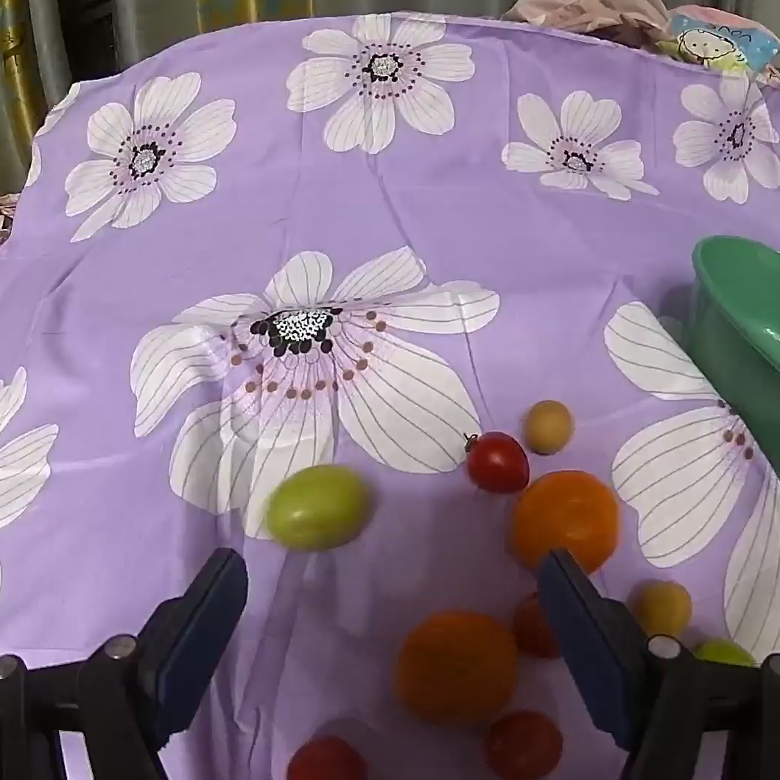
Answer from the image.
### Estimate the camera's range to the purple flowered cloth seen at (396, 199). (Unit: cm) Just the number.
42.4

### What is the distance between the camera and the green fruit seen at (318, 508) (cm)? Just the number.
18.3

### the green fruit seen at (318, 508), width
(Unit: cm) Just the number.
4.7

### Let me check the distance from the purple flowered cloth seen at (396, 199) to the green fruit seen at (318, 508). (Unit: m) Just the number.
0.368

